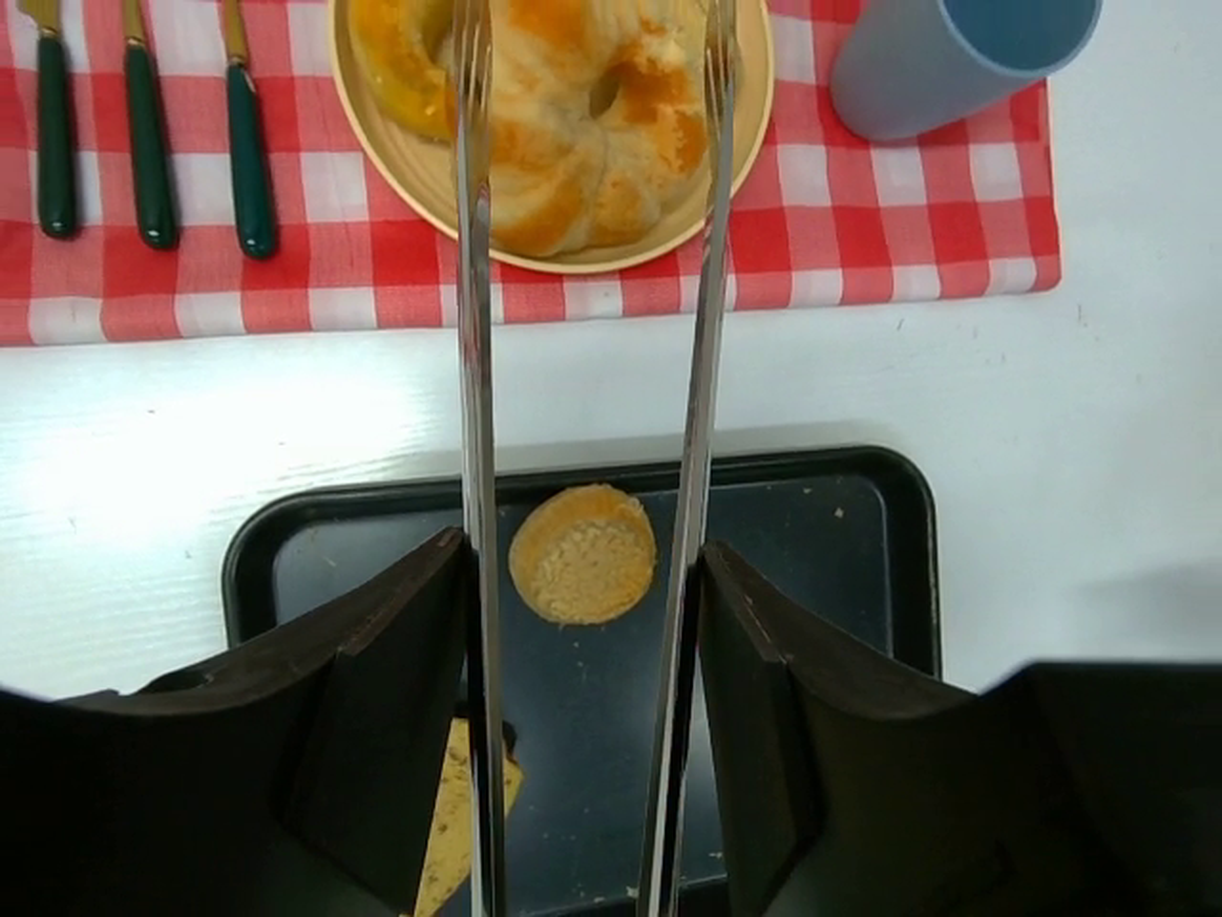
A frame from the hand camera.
Q1. Is the pale round bread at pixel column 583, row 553 too wide for a parallel gripper with a 15 cm stroke? Write 1 for yes and 0 for no.
A1. 0

Q2. Determine whether the plate at pixel column 409, row 161 is down or up from the pale round bread in the image.
A2. up

Q3. Which direction must the plate at pixel column 409, row 161 be moved, horizontally, to be centred in the photograph?
A3. right

